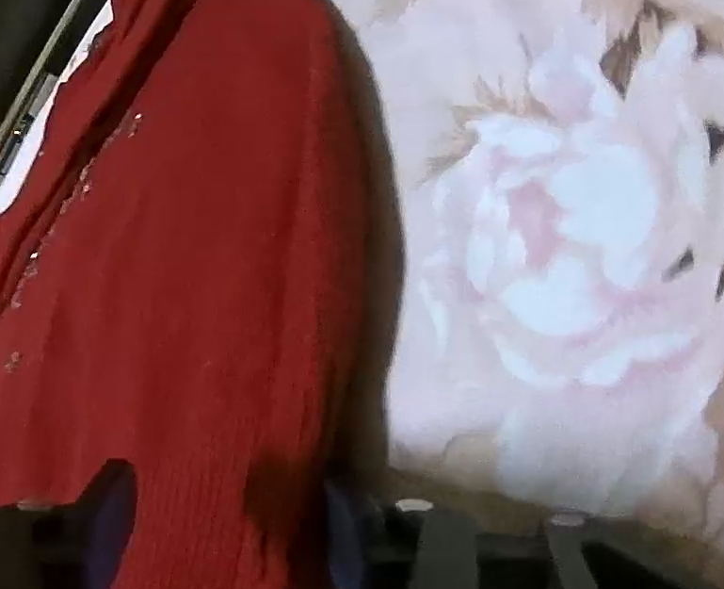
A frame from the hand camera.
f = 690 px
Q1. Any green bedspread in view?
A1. no

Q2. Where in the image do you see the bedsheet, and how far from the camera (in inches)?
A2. (666, 146), 4.6 inches

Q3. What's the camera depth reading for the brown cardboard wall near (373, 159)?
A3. I can't see the brown cardboard wall here.

